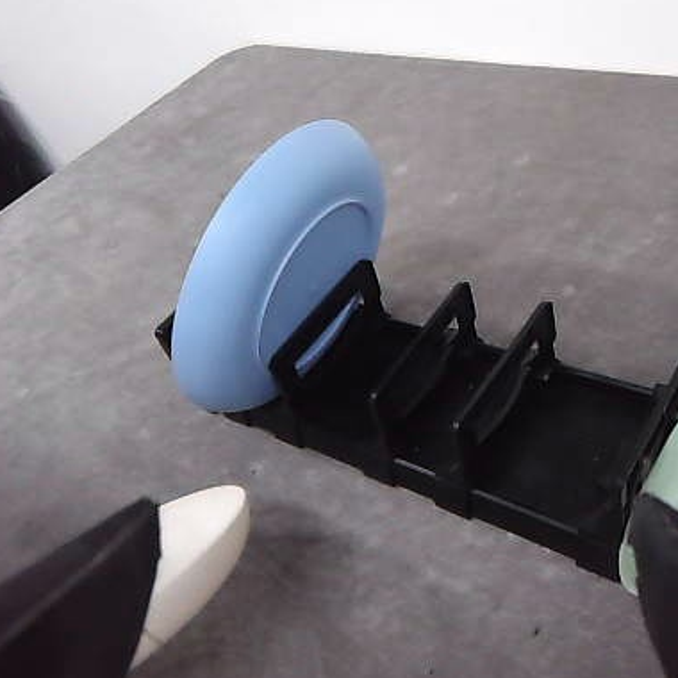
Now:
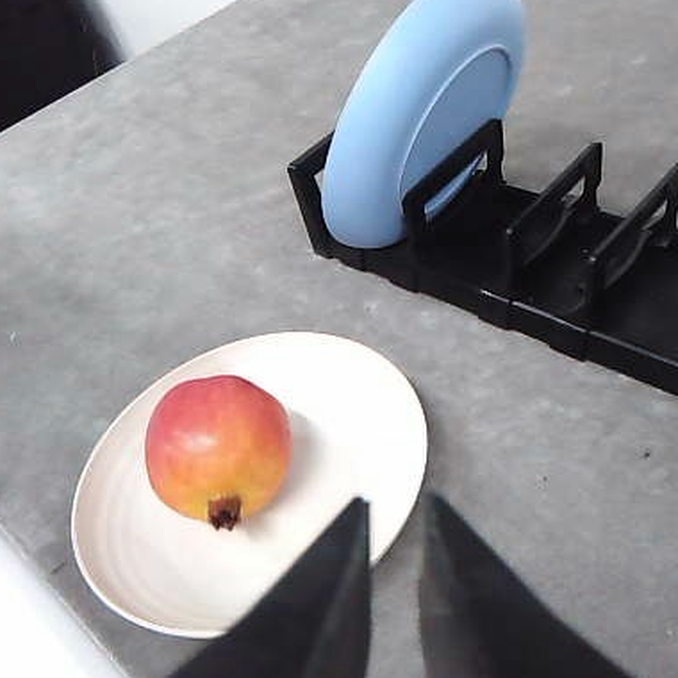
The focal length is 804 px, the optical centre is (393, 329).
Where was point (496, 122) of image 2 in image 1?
[367, 263]
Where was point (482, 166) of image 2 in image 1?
[360, 306]
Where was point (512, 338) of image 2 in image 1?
[399, 495]
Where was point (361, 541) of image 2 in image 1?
on the gripper
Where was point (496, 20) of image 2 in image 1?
[345, 176]
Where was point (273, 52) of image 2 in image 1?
[167, 175]
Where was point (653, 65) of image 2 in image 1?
[537, 164]
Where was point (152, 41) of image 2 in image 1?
[73, 146]
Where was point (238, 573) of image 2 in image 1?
out of view
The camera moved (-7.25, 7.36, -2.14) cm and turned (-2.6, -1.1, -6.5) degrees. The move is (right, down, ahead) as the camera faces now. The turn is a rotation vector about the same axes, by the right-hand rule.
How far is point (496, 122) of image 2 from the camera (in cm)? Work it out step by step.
In image 1: (367, 263)
Lens distortion: small
Without the rotation = (367, 263) rotated by (2.6, 1.1, 6.5) degrees = (392, 225)
Shift in x = 392 - 496 = -104 px
Pixels from centre = 392 - 393 = -1 px
Depth = (focal length · move right - pixels from centre · move ahead) / shift = (804 · (-7.25) - (-1) · (-2.14)) / (-104) = (-5829 - 2.14) / (-104) = -5831.14 / (-104) = 56.1 cm
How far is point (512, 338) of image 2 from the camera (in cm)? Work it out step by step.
In image 1: (399, 495)
Lens distortion: small
Without the rotation = (399, 495) rotated by (2.6, 1.1, 6.5) degrees = (398, 458)
Shift in y = 458 - 338 = 120 px
Pixels from centre = 458 - 329 = 129 px
Depth = (focal length · move down - pixels from centre · move ahead) / shift = (804 · 7.36 - 129 · (-2.14)) / 120 = (5917.44 - (-276.06)) / 120 = 6193.5 / 120 = 51.6 cm
